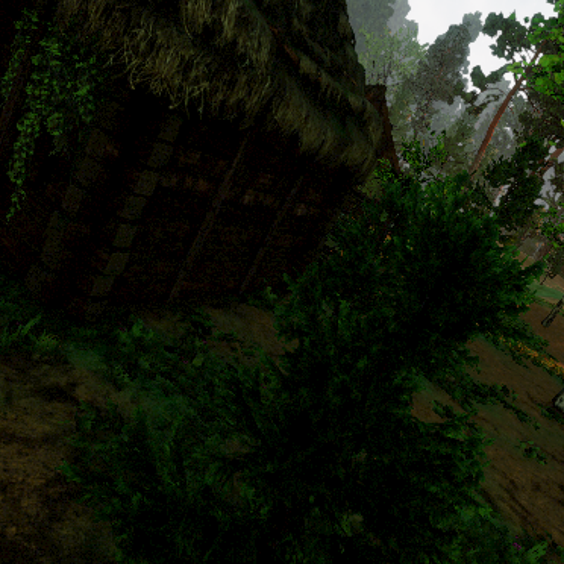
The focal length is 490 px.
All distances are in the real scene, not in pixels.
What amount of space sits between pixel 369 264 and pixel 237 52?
10.4 feet

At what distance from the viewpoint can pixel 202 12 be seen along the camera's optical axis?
5.34m

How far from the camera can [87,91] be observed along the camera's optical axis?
6.24 meters

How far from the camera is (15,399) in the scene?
5108 millimetres

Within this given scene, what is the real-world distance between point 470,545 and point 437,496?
4.68 metres

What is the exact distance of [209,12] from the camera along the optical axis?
5389 mm

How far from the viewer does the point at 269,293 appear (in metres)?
10.5

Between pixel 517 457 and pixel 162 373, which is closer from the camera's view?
pixel 162 373

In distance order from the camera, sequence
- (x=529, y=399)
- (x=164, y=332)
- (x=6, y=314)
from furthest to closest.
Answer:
1. (x=529, y=399)
2. (x=164, y=332)
3. (x=6, y=314)

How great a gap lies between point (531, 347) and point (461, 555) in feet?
52.6

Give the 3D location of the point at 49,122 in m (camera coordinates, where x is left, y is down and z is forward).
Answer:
(2.90, -2.05, 6.60)

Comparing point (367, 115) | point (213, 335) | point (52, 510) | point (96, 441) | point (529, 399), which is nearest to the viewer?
point (52, 510)

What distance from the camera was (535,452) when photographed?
407 inches

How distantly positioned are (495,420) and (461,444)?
10434 mm

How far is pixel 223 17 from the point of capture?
546 cm

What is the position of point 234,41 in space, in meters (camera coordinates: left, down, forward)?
(0.53, -2.88, 5.88)

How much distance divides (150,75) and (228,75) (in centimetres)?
86

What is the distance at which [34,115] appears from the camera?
21.9 ft

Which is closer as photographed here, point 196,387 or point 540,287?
point 196,387

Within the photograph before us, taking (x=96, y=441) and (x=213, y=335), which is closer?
(x=96, y=441)

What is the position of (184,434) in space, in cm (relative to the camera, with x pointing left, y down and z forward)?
(104, 170, 566)

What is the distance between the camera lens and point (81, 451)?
15.8 feet

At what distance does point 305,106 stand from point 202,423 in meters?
4.58
